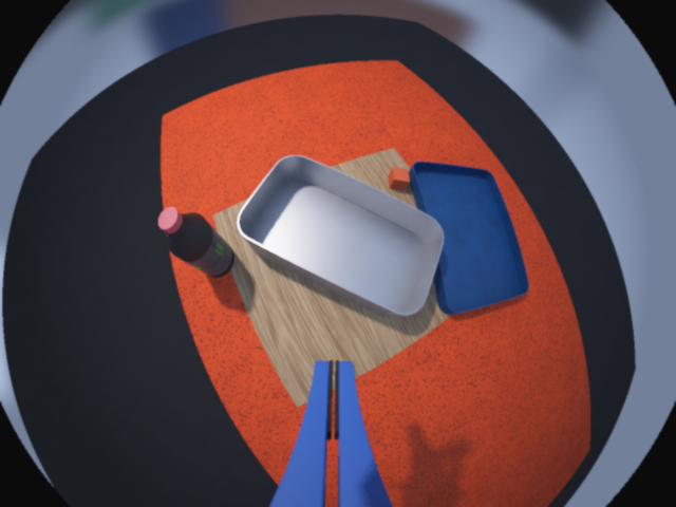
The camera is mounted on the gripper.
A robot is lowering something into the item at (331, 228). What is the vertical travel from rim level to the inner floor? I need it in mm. 73 mm.
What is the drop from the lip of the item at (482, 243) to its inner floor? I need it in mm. 30 mm.
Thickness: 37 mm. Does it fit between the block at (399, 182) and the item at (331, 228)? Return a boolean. True
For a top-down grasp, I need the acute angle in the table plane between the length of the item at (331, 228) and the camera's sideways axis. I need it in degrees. 26°.
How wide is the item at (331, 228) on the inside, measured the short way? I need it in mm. 176 mm.
